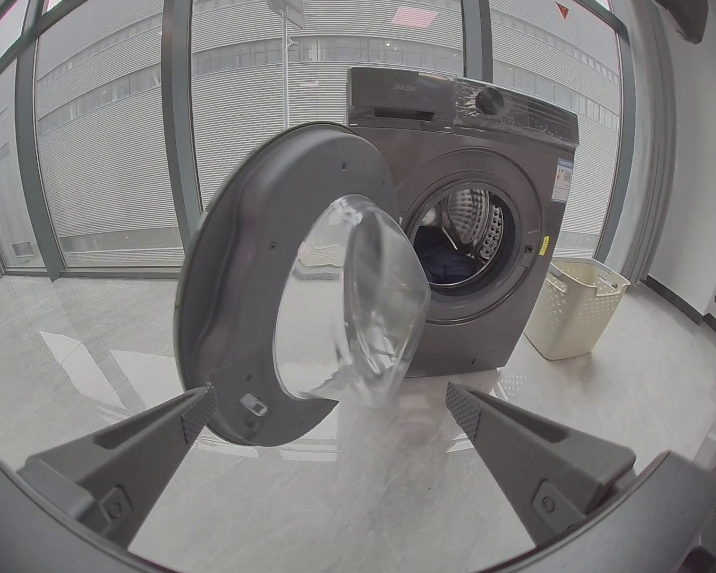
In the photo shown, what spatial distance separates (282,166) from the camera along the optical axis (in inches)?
6.65

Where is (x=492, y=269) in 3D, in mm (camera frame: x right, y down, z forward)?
(384, -43, 656)

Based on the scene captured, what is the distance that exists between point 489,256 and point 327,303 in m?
0.650

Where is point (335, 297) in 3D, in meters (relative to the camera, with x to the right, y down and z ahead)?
(-0.021, 0.010, 0.230)

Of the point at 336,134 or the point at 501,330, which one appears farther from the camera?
the point at 501,330

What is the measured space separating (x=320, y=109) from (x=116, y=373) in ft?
4.671

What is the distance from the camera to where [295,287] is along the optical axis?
0.217 metres

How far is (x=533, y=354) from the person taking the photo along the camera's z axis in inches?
35.17

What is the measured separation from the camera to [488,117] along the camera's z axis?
406 mm

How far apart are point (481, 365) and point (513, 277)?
0.332 m

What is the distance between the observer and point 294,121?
3.232 ft

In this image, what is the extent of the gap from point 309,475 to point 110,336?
1.045 m

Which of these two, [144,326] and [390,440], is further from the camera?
[144,326]

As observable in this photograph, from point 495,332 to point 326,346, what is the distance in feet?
2.196

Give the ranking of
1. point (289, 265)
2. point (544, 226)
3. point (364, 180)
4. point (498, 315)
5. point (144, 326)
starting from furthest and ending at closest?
point (144, 326)
point (498, 315)
point (544, 226)
point (364, 180)
point (289, 265)

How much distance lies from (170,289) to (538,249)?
5.403 ft

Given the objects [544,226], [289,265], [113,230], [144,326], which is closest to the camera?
[289,265]

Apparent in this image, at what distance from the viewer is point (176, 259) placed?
4.135 feet

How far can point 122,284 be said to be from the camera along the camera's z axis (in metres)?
1.130

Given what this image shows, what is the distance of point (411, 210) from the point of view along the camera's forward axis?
51.3cm

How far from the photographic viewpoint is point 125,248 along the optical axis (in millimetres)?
1163

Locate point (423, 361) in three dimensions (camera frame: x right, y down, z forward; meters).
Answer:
(0.205, 0.231, 0.745)

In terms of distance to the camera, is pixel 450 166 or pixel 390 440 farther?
pixel 390 440
